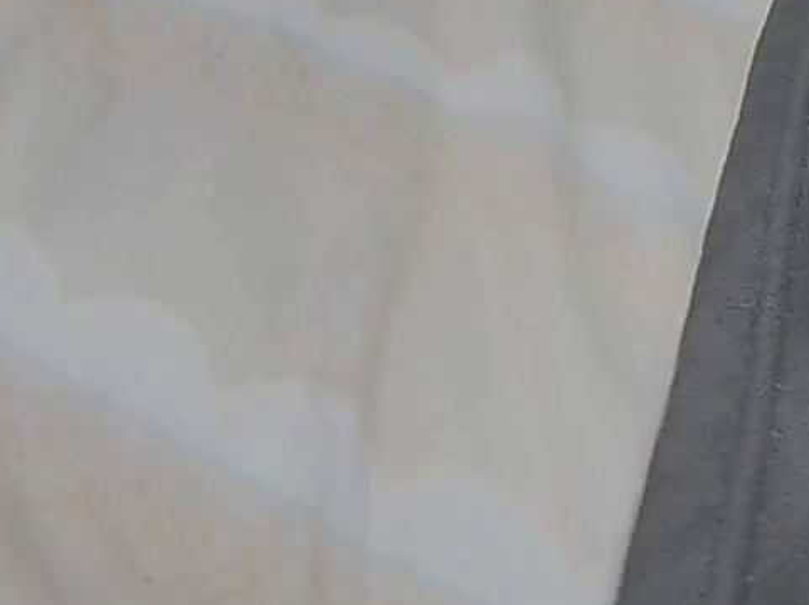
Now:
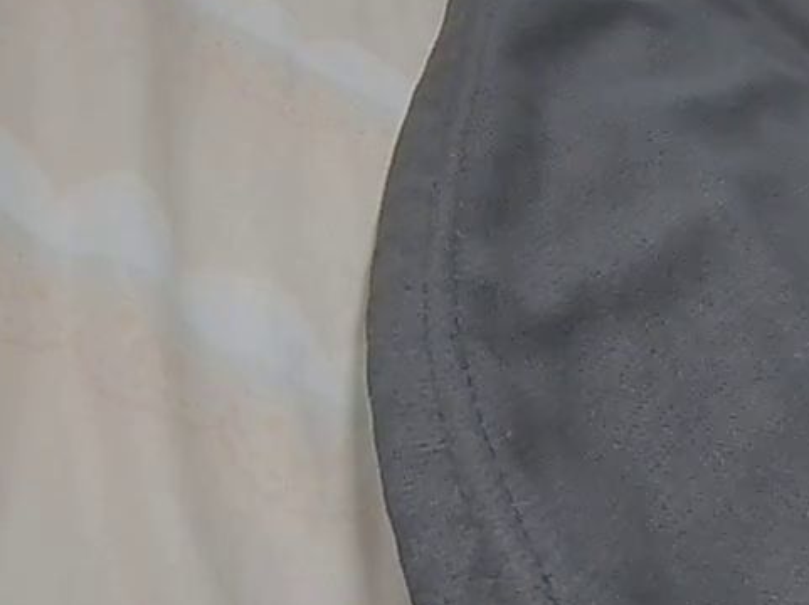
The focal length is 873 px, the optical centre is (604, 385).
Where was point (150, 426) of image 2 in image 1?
[545, 240]
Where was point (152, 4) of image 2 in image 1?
out of view
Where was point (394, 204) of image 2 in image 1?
[757, 83]
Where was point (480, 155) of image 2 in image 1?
out of view
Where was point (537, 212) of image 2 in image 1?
out of view
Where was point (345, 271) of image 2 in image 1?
[716, 135]
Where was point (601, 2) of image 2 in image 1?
out of view
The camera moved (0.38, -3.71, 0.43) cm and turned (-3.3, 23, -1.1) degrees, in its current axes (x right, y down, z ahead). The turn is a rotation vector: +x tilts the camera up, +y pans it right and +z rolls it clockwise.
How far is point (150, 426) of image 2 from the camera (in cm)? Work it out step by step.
Same point in image 1: (545, 240)
Lens distortion: too large to triangulate
Depth ≈ 11.7 cm
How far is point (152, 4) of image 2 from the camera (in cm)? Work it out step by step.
Same point in image 1: out of view, so can't triangulate
Depth ≈ 15.6 cm
